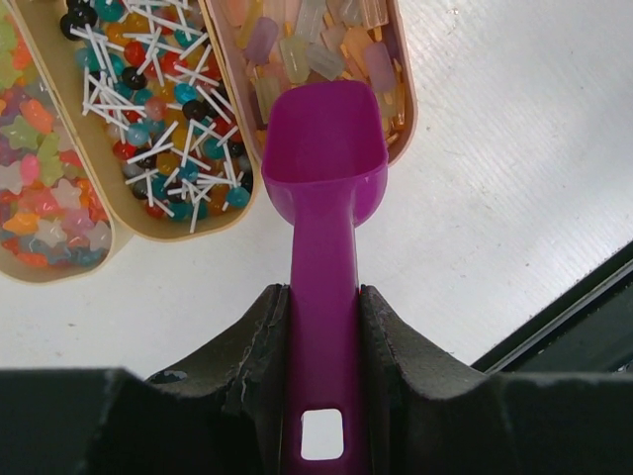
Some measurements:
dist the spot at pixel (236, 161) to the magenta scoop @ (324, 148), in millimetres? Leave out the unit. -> 120
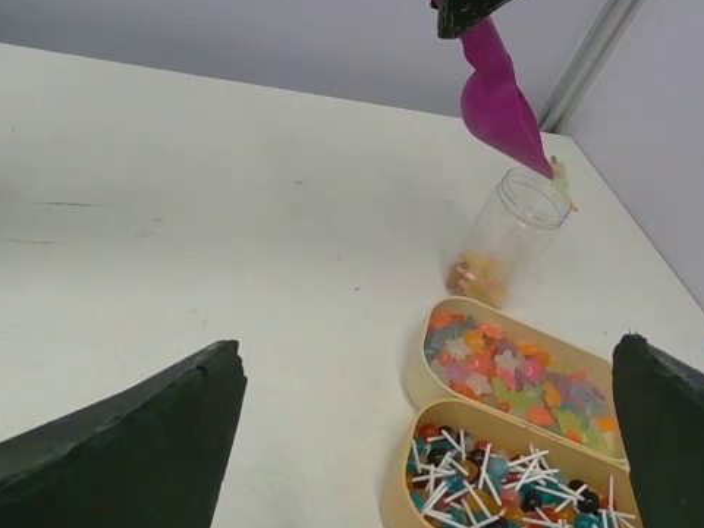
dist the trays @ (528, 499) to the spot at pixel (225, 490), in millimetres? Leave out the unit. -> 199
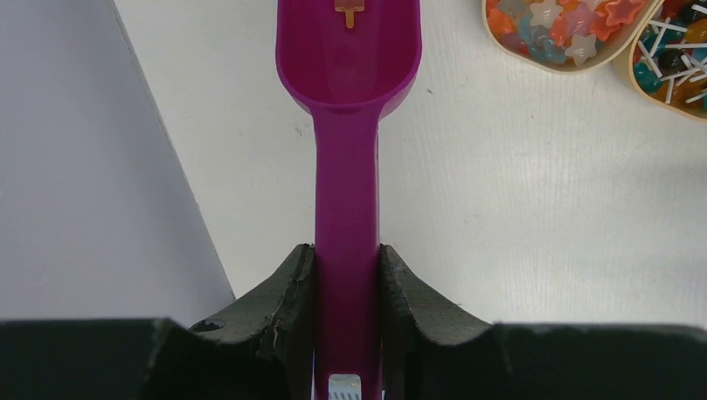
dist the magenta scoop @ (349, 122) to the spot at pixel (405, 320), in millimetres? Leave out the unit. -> 81
